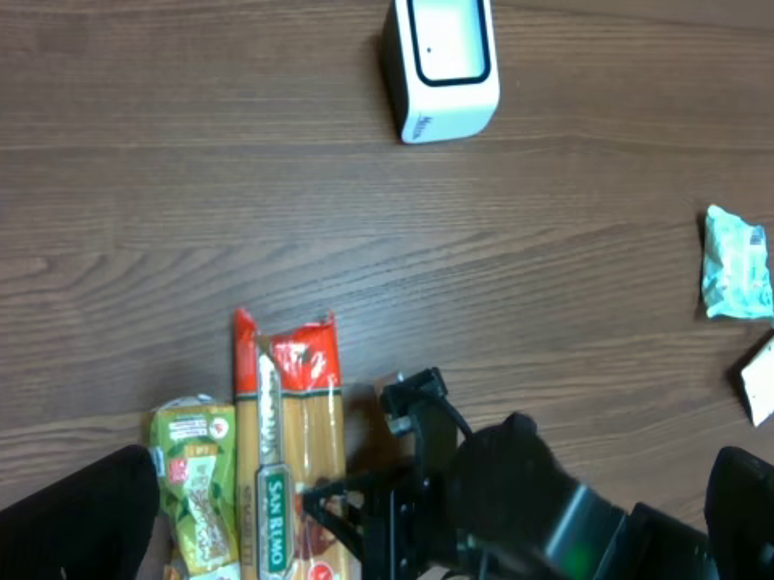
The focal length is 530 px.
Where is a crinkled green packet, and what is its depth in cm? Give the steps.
Position in the image: (737, 281)
Edges: (703, 261), (766, 265)
Span in pixels = sqrt((766 - 703)**2 + (265 - 261)**2) = 63 px
Real span ~ 7.0 cm
Depth = focal length * real span / span in pixels = 530 * 7.0 / 63 = 58.9 cm
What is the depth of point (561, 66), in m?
0.58
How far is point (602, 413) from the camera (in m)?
0.51
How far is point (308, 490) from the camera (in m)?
0.38
